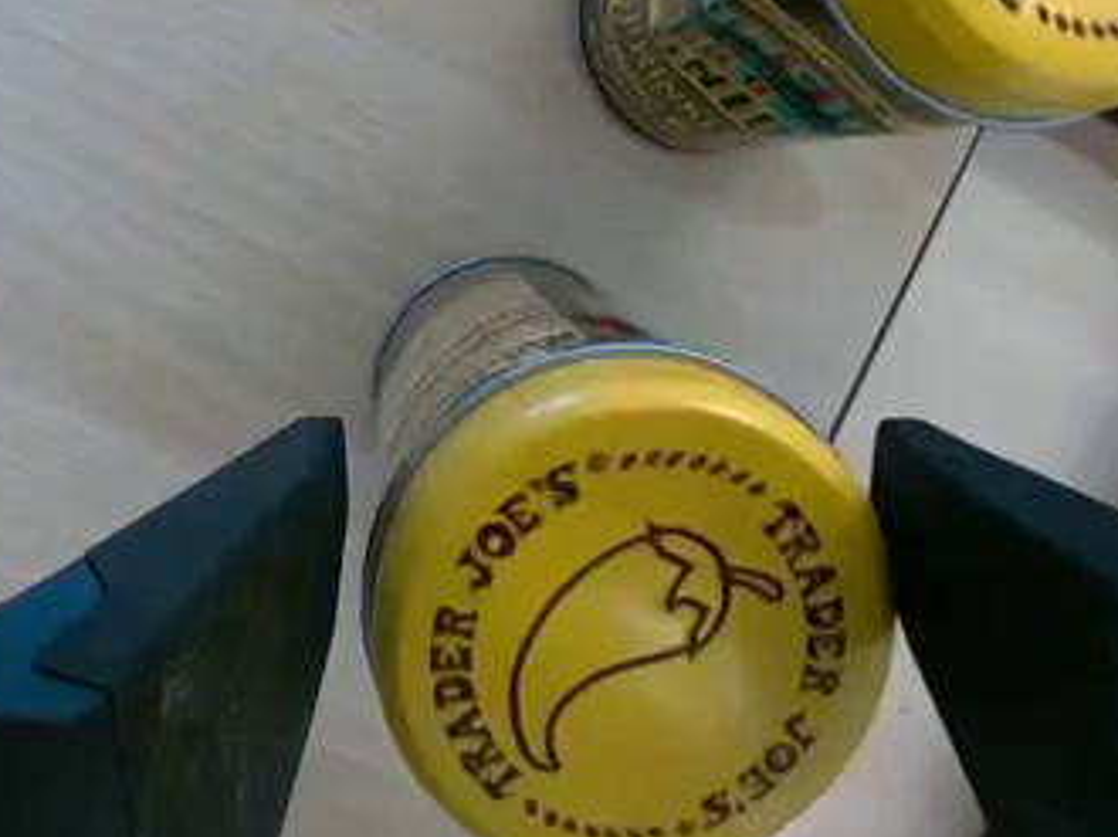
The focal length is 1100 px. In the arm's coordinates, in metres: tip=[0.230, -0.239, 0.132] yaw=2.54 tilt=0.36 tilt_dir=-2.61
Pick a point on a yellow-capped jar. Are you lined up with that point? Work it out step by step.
Yellow-capped jar: at (628, 628)
Spot straight below the gripper: (612, 465)
Error right in the picture ≈ -0.004 m
Error up in the picture ≈ -0.009 m
Picture right, in the arm's axes = (cos(yaw), sin(yaw)) = (cos(2.54), sin(2.54)) = (-0.824, 0.566)
Picture up, in the arm's axes = (-sin(yaw), cos(yaw)) = (-0.566, -0.824)
Move = error right × picture right + error up × picture up = -0.004 × (-0.824, 0.566) + (-0.009) × (-0.566, -0.824) = (0.008, 0.005) m
Goal = tip + move = (0.230, -0.239) + (0.008, 0.005) = (0.238, -0.234) m
Length of the move = √(0.008² + 0.005²) = 0.009 m
Lined up (within 0.02 m)? 0.009 < 0.02, so yes
